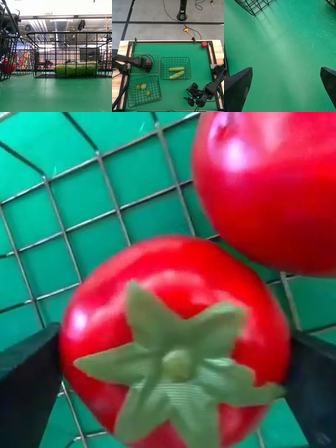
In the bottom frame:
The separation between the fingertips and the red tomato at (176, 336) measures 31 millimeters.
